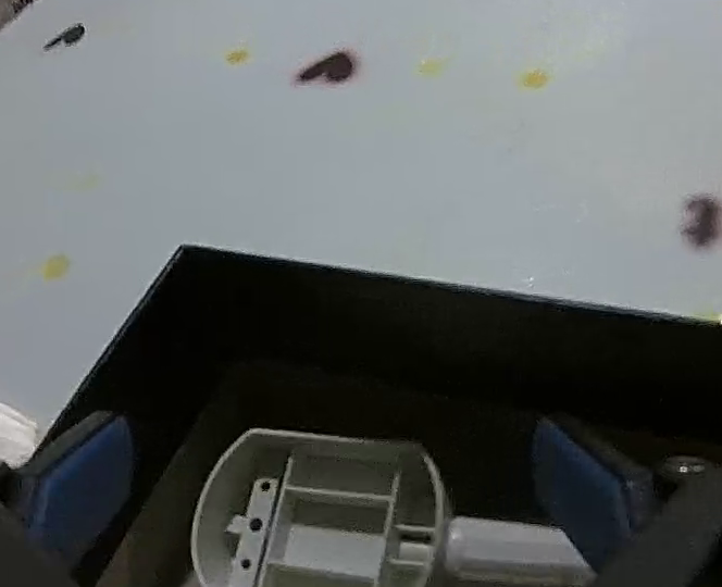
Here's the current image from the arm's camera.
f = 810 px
In this image, the depth of the black open box near column 595, row 340 is roughly 17 cm.
The point at column 258, row 34 lies at roughly 42 cm from the camera.
The camera sees the point at column 549, row 320 at a depth of 17 cm.
